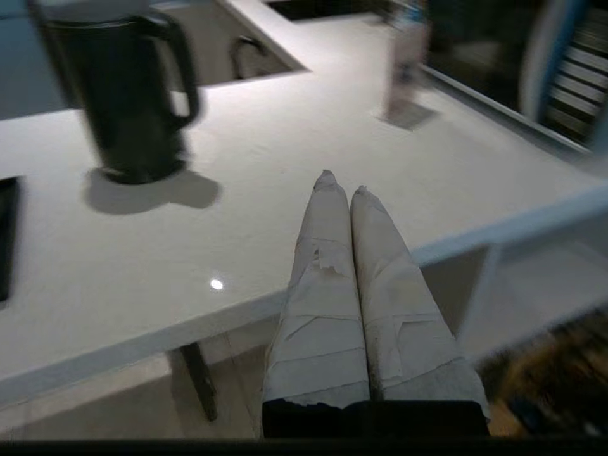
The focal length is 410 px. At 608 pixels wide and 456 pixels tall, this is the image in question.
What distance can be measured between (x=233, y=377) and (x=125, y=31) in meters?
1.05

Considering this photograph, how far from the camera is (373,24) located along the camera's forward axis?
1.20m

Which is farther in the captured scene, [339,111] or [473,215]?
[339,111]

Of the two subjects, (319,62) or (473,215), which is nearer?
(473,215)

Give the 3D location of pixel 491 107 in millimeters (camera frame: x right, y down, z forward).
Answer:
(361, -232, 772)

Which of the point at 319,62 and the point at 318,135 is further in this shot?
the point at 319,62

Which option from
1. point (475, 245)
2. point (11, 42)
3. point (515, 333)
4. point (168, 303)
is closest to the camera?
point (168, 303)

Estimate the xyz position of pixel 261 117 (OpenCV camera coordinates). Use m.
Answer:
(-0.076, -0.202, 0.748)

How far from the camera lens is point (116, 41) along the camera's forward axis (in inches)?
18.89

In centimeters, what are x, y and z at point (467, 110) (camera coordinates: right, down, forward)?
(30.9, -22.3, 76.4)

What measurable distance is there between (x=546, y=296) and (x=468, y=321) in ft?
1.24

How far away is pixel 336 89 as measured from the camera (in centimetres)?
84.0

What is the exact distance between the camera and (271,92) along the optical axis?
831mm

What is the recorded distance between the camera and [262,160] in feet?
2.10

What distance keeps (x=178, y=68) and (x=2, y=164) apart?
0.35 meters

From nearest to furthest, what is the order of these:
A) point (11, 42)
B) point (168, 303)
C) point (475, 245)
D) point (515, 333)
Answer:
point (168, 303), point (475, 245), point (515, 333), point (11, 42)

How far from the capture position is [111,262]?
0.47 meters

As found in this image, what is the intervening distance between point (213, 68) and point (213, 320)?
6.250 feet

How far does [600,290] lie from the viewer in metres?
0.94

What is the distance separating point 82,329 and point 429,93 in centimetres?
73.5

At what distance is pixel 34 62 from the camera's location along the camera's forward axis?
1.71 meters

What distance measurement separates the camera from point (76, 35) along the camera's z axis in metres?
0.47

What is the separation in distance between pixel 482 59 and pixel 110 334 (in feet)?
2.47
